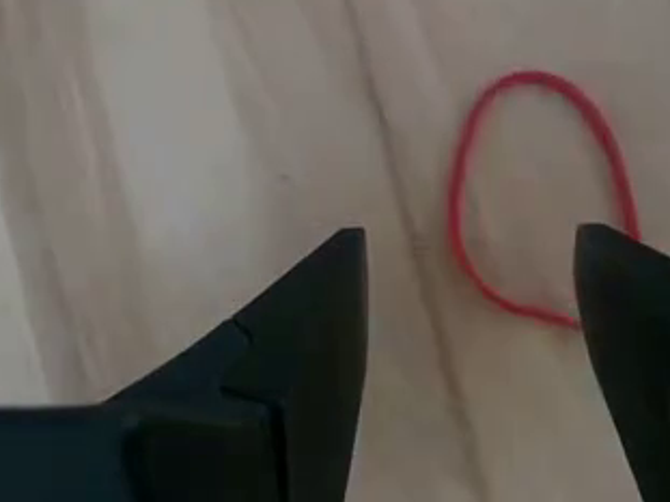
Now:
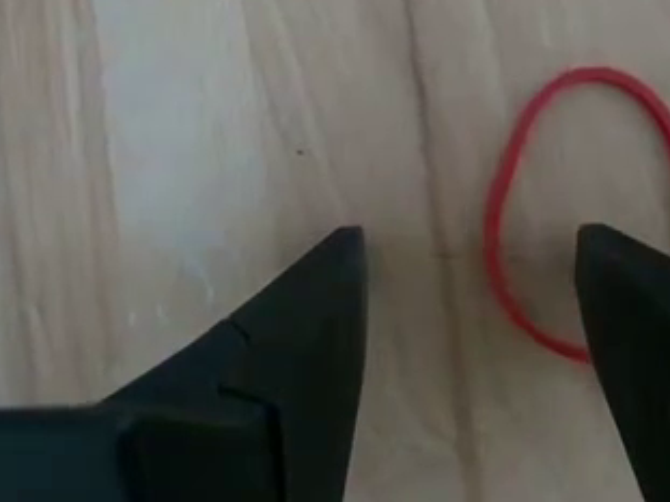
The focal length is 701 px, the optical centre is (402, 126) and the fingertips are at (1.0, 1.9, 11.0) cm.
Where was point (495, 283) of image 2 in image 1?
[462, 264]
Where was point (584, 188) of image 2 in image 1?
[530, 175]
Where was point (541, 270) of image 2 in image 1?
[500, 248]
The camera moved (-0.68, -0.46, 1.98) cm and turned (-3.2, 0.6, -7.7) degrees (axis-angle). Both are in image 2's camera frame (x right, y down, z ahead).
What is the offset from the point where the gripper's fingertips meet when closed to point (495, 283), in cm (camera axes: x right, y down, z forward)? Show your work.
Match in image 1: (462, 264)
Lens distortion: small
With the camera's turn undone = (462, 264) rotated by (3.2, -0.6, 7.7) degrees = (438, 230)
Shift in x = 438 - 495 = -57 px
Pixels from centre = 438 - 402 = 36 px
Depth = (focal length * move right - pixels from centre * move ahead) / shift = (701 * (-0.68) - 36 * 1.98) / (-57) = (-476.68 - 71.28) / (-57) = -547.96 / (-57) = 9.6 cm
Right of the camera = (x - centre x) * depth / focal length = (495 - 402) * 9.6 / 701 = 1.3 cm
Down from the camera = (y - centre y) * depth / focal length = (283 - 126) * 9.6 / 701 = 2.2 cm
From the fingertips = (right, down, depth) - fingertips = (1.3, 2.2, 9.6) - (1.0, 1.9, 11.0) = (0.3, 0.3, -1.4) cm
Is that point where the fingertips would close? yes
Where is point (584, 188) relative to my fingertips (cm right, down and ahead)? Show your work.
Match in image 1: (530, 175)
Lens distortion: small
With the camera's turn undone = (530, 175) rotated by (3.2, -0.6, 7.7) degrees = (517, 152)
Shift in x = 517 - 584 = -67 px
Pixels from centre = 517 - 402 = 115 px
Depth = (focal length * move right - pixels from centre * move ahead) / shift = (701 * (-0.68) - 115 * 1.98) / (-67) = (-476.68 - 227.7) / (-67) = -704.38 / (-67) = 10.5 cm
Right of the camera = (x - centre x) * depth / focal length = (584 - 402) * 10.5 / 701 = 2.7 cm
Down from the camera = (y - centre y) * depth / focal length = (188 - 126) * 10.5 / 701 = 0.9 cm
From the fingertips = (right, down, depth) - fingertips = (2.7, 0.9, 10.5) - (1.0, 1.9, 11.0) = (1.7, -1.0, -0.5) cm
Is that point where the fingertips would close? maybe
